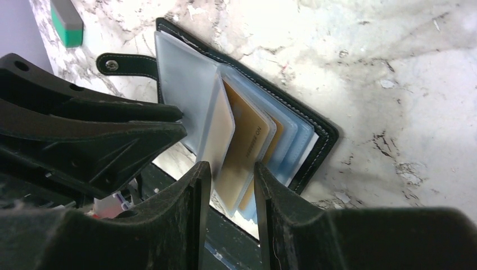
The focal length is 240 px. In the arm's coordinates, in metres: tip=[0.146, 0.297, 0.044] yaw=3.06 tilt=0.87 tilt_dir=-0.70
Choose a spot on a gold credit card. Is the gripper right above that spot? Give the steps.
Gold credit card: pixel (252, 127)
Going straight down, the gripper lands at: (242, 161)
Gap right in the picture ~ 0.008 m
Gap up in the picture ~ 0.025 m
Picture right, in the arm's axes = (cos(yaw), sin(yaw)) = (cos(3.06), sin(3.06)) = (-0.997, 0.082)
Picture up, in the arm's axes = (-sin(yaw), cos(yaw)) = (-0.082, -0.997)
Move = gap right * picture right + gap up * picture up = 0.008 * (-0.997, 0.082) + 0.025 * (-0.082, -0.997) = (-0.010, -0.024) m
New position = tip + move = (0.146, 0.297) + (-0.010, -0.024) = (0.136, 0.273) m
Length of the move = sqrt((-0.010)**2 + (-0.024)**2) = 0.026 m
Lined up (within 0.02 m)? 0.026 >= 0.02, so no
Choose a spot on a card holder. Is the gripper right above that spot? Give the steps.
Card holder: pixel (193, 71)
Going straight down, the gripper lands at: (242, 161)
Gap right in the picture ~ -0.056 m
Gap up in the picture ~ 0.050 m
Picture right, in the arm's axes = (cos(yaw), sin(yaw)) = (cos(3.06), sin(3.06)) = (-0.997, 0.082)
Picture up, in the arm's axes = (-sin(yaw), cos(yaw)) = (-0.082, -0.997)
Move = gap right * picture right + gap up * picture up = -0.056 * (-0.997, 0.082) + 0.050 * (-0.082, -0.997) = (0.052, -0.054) m
New position = tip + move = (0.146, 0.297) + (0.052, -0.054) = (0.198, 0.243) m
Length of the move = sqrt(0.052**2 + (-0.054)**2) = 0.075 m
Lined up (within 0.02 m)? 0.075 >= 0.02, so no
